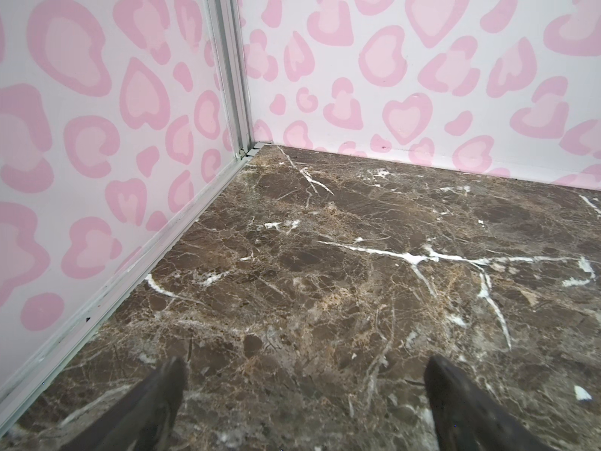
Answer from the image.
From where the camera stands, is the point at (550, 337) or the point at (54, 314) closer? point at (550, 337)
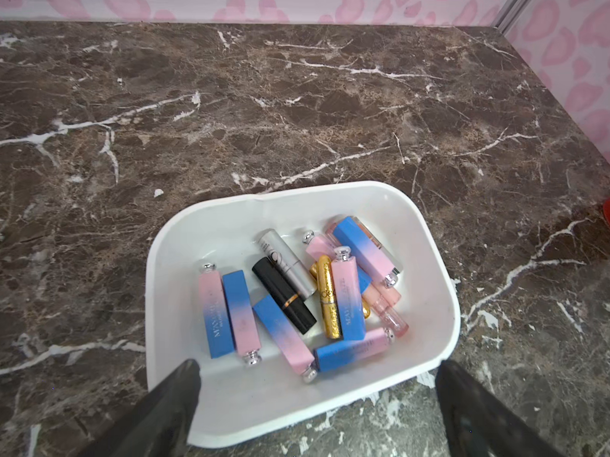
From where the camera stands, is the point at (545, 308) or the point at (228, 372) closer? point at (228, 372)
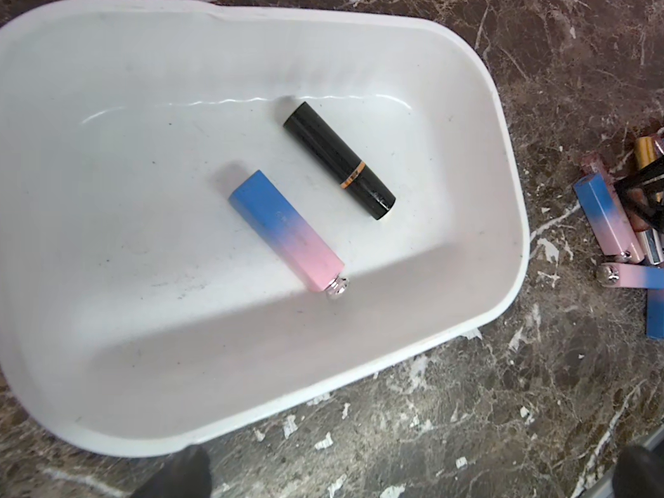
From where the camera stands, is the point at (381, 388) or the point at (170, 365) closer? point at (170, 365)
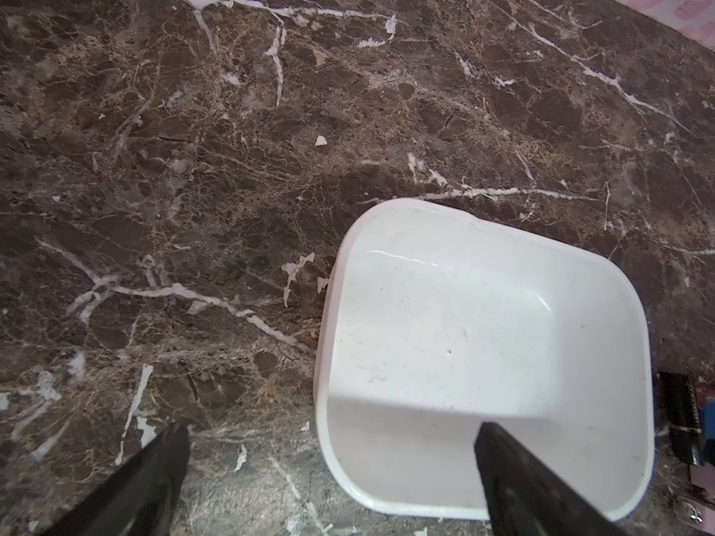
From where the camera stands, is the point at (619, 68) or the point at (133, 513) closer? point at (133, 513)
